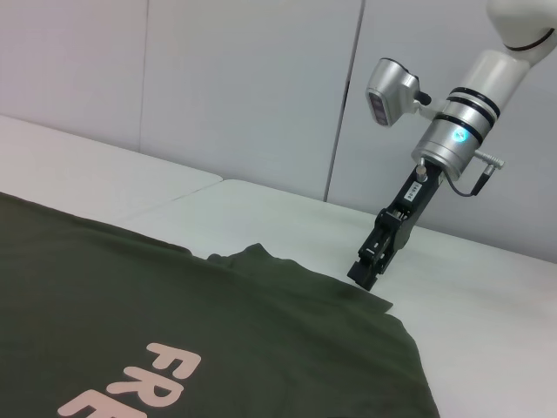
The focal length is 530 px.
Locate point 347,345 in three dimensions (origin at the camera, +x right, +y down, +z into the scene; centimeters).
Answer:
(6.5, 11.5, 46.0)

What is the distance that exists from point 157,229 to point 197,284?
0.491ft

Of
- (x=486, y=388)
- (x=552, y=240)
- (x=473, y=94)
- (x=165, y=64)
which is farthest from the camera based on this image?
(x=165, y=64)

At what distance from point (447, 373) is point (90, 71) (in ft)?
2.617

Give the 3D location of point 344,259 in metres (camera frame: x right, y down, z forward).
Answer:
(0.088, 0.058, 0.649)

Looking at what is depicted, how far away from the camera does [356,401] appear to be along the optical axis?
0.394 meters

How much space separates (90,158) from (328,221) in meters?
0.415

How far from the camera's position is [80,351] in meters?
0.404

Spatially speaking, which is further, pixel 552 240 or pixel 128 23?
pixel 128 23

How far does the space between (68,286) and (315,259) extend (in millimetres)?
280

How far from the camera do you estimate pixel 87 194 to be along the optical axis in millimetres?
726

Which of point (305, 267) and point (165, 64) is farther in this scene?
point (165, 64)

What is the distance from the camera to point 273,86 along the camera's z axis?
33.28 inches

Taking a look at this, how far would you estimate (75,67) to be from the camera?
97.0 cm

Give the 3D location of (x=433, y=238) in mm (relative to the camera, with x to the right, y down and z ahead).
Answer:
(235, 38, 776)

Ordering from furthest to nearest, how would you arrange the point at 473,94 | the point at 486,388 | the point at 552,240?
the point at 552,240
the point at 473,94
the point at 486,388

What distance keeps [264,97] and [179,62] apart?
16.3 cm

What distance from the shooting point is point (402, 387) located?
16.35 inches

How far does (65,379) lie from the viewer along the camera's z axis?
37.2 cm

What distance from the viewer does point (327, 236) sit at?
28.19 inches

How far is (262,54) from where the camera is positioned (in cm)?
83.9

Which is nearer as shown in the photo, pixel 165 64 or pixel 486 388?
pixel 486 388

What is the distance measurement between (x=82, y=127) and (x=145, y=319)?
0.649 meters
